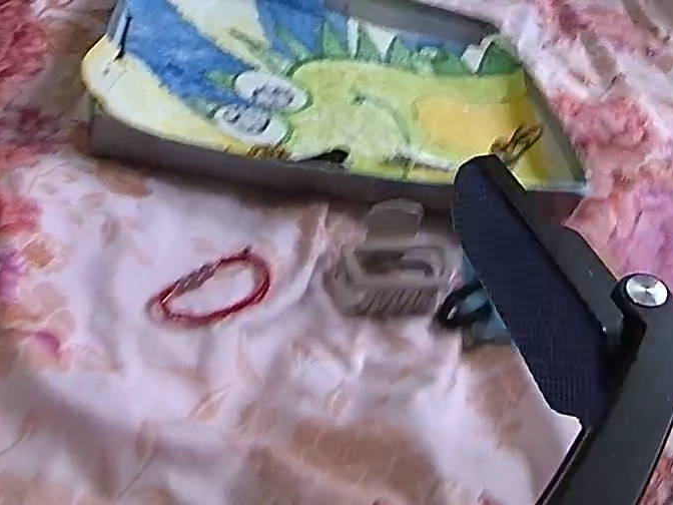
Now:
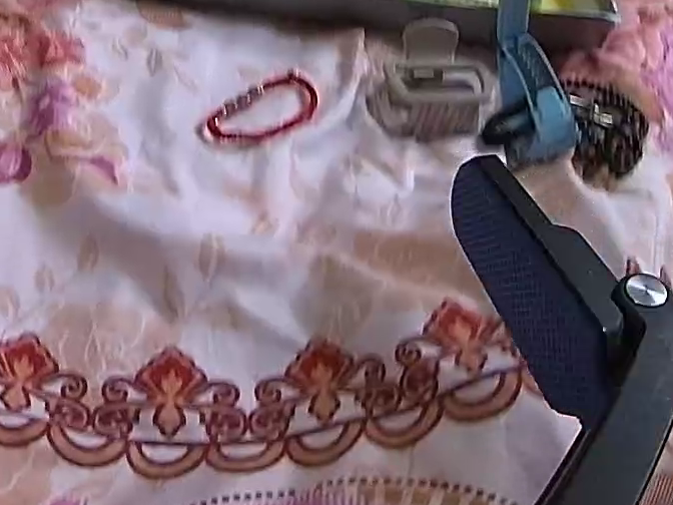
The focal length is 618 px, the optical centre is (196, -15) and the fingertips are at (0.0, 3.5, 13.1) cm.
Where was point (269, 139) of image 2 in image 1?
[217, 320]
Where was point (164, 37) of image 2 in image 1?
[122, 204]
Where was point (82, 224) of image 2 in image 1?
[23, 399]
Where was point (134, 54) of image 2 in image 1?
[90, 221]
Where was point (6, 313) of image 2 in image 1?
out of view
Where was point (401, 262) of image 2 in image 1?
[338, 455]
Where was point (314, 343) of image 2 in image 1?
out of view
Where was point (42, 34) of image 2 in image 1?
out of view
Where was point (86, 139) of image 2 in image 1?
[33, 312]
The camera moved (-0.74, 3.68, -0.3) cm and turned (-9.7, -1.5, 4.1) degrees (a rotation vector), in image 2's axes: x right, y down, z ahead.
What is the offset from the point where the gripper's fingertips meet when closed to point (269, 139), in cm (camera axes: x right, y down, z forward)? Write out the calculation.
Match in image 1: (217, 320)
Lens distortion: too large to triangulate
Depth by eye ≈ 28.6 cm
Right of the camera ≈ 3.5 cm
Down from the camera ≈ 7.3 cm
From the fingertips = (right, down, depth) − fingertips = (3.5, 7.3, 28.6) − (0.0, 3.5, 13.1) = (3.5, 3.8, 15.5) cm
Between the fingers? no
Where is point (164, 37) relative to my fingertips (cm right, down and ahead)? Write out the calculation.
Match in image 1: (122, 204)
Lens distortion: too large to triangulate
Depth by eye ≈ 33.7 cm
Right of the camera = (x − centre x) × depth / focal length = (164 − 196) × 33.7 / 618 = -1.7 cm
Down from the camera = (y − centre y) × depth / focal length = (37 − (-15)) × 33.7 / 618 = 2.8 cm
From the fingertips = (right, down, depth) − fingertips = (-1.7, 2.8, 33.7) − (0.0, 3.5, 13.1) = (-1.7, -0.7, 20.6) cm
Between the fingers? no
